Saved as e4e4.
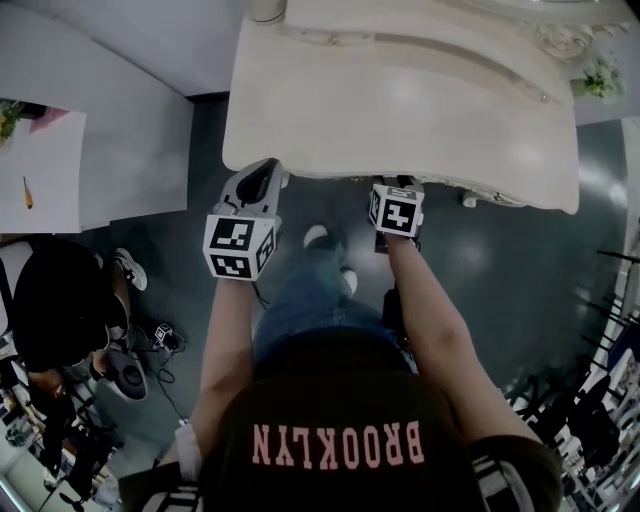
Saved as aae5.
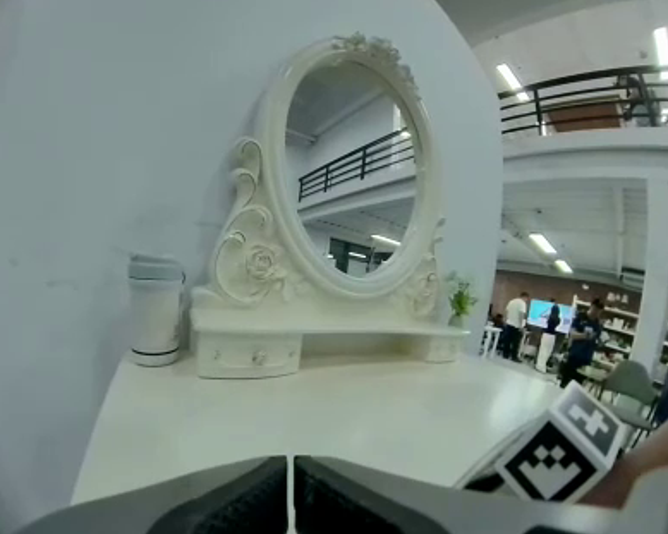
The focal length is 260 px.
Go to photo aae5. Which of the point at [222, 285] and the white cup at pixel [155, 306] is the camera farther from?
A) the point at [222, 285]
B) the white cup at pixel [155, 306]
A
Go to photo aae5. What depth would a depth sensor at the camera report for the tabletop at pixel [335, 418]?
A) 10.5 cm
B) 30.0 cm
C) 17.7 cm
B
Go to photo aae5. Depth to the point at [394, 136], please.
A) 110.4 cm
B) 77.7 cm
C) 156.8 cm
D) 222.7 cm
B
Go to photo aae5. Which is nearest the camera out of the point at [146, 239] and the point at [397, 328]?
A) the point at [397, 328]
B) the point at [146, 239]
B
